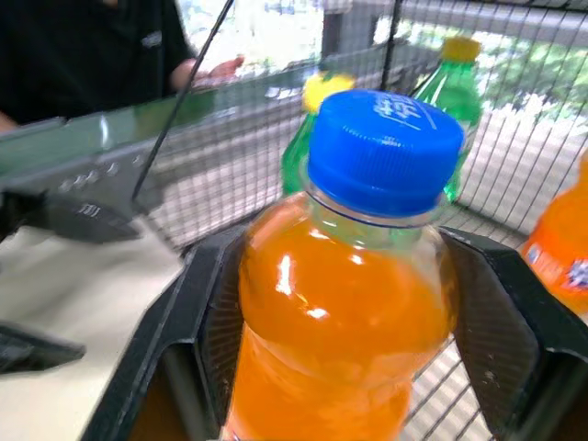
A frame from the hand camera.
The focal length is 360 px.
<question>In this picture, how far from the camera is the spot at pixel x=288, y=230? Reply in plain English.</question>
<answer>It's 82 mm away.</answer>
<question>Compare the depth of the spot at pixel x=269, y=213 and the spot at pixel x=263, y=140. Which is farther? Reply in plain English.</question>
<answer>The spot at pixel x=263, y=140 lies farther out.</answer>
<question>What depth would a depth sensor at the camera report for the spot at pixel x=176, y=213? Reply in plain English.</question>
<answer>367 mm from the camera.</answer>
